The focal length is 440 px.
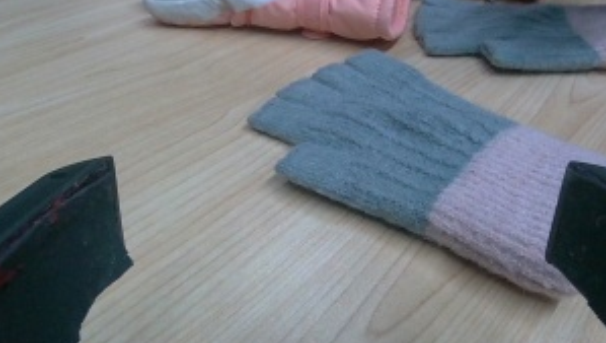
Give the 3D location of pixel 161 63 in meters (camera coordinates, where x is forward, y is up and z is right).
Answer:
(0.277, 0.069, -0.091)

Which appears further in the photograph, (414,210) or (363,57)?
(363,57)

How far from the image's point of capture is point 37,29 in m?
0.320

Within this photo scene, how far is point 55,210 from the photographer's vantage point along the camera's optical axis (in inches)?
2.79

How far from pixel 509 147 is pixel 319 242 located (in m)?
0.089

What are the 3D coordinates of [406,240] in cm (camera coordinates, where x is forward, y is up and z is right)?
(16.7, -2.6, 3.9)

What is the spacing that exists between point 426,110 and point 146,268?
14.7cm

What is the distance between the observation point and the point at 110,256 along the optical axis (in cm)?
8.8

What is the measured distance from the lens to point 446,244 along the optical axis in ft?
0.520

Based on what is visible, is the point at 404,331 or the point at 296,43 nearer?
the point at 404,331

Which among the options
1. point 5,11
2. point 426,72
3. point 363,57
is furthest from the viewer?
point 5,11

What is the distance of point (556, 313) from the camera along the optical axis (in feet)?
0.472

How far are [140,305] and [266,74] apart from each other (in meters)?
0.164

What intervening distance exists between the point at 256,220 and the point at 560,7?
0.271 m

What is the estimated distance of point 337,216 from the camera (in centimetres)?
17.7

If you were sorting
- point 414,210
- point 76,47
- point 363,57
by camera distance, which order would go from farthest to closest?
1. point 76,47
2. point 363,57
3. point 414,210

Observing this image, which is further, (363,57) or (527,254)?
(363,57)

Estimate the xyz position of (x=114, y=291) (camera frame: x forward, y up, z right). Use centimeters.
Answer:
(14.8, -4.1, -6.4)

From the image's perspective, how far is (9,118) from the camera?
0.749 ft

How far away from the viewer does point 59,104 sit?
0.785 feet

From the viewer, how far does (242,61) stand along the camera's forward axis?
0.280m

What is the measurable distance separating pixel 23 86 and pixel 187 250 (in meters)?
0.174

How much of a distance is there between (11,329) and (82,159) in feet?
0.518
